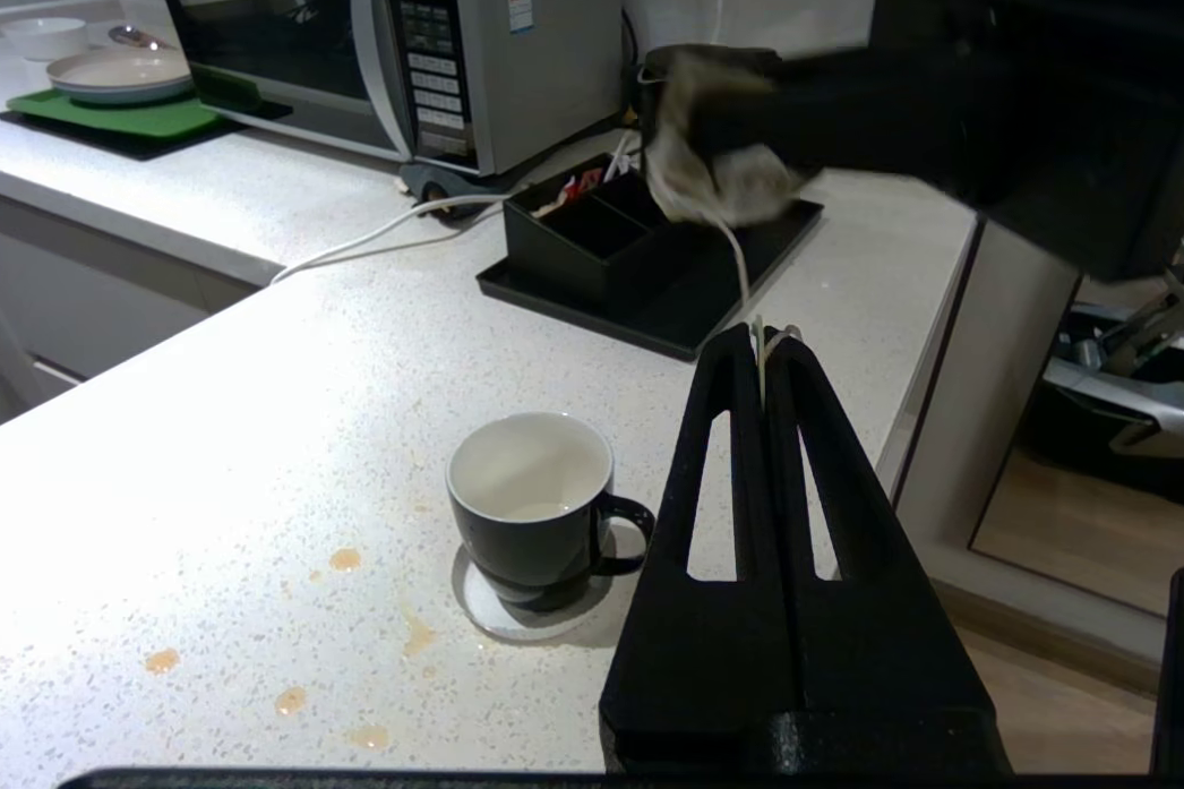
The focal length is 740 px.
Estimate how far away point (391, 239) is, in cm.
79.9
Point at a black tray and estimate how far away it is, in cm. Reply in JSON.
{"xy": [674, 323], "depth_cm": 69.0}
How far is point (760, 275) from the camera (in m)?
0.76
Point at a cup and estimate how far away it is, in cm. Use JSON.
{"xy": [528, 473], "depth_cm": 41.5}
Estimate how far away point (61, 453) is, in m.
0.52
